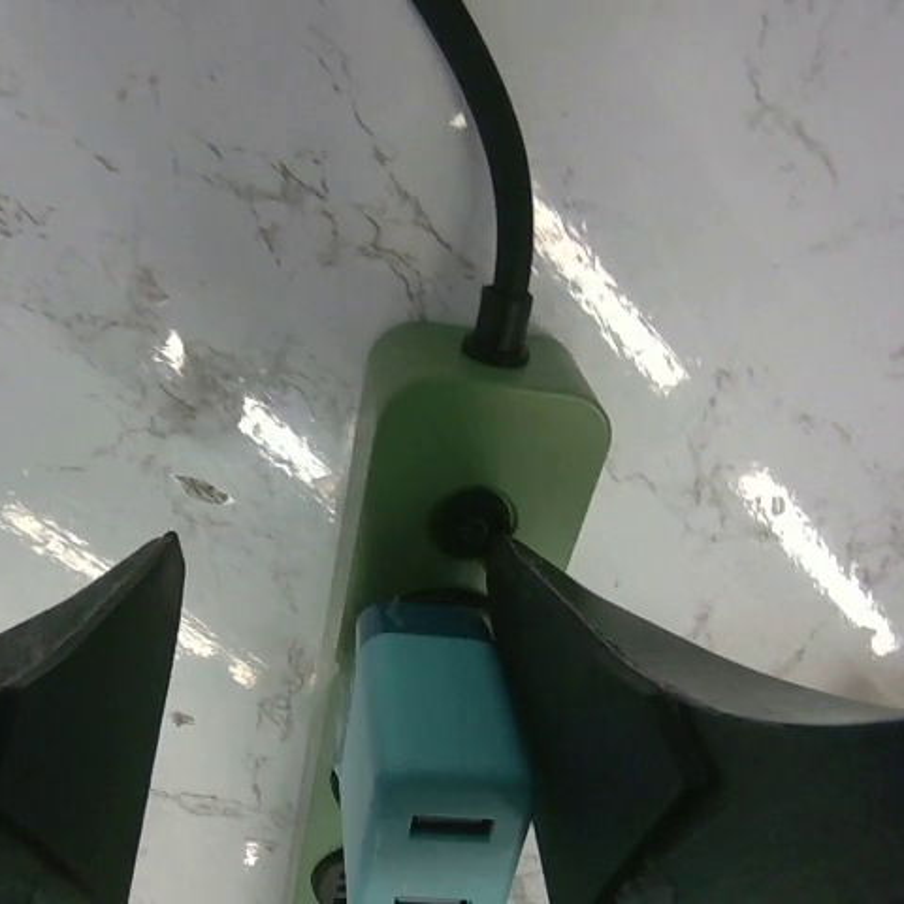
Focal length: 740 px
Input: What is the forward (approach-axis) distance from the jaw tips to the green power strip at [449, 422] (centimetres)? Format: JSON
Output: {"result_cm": 1.2}
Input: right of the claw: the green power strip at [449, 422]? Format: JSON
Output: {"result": true}
